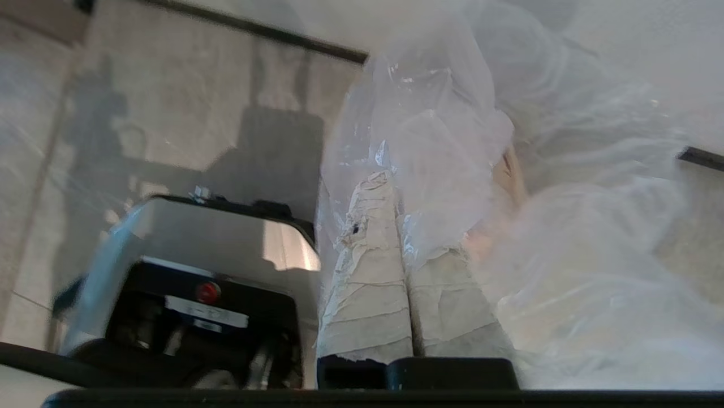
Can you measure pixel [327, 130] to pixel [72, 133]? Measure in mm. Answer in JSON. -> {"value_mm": 644}
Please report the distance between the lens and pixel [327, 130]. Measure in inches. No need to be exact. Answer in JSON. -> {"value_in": 30}
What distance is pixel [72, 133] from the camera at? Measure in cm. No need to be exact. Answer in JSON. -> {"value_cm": 88}
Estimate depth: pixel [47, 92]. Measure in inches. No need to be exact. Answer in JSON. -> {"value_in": 35}
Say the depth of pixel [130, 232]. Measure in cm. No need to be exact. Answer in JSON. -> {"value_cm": 56}
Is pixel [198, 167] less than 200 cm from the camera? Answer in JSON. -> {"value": true}
